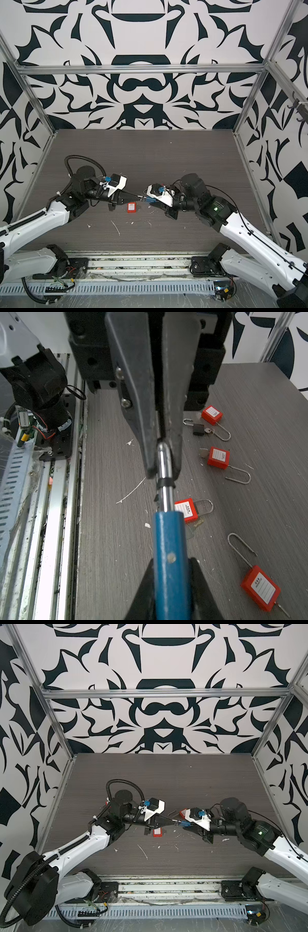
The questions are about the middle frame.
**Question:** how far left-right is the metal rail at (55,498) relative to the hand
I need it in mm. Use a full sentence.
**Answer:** Centering the tool tip on the metal rail at (55,498) calls for a sideways translation of 219 millimetres to the left.

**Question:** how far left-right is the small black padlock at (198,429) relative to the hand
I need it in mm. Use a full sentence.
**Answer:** Centering the tool tip on the small black padlock at (198,429) calls for a sideways translation of 69 millimetres to the right.

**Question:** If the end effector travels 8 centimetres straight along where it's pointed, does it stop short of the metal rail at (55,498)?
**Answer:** Yes.

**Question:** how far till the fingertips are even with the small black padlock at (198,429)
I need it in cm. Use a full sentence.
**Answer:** The approach-axis offset between the TCP and the small black padlock at (198,429) is 38.1 centimetres.

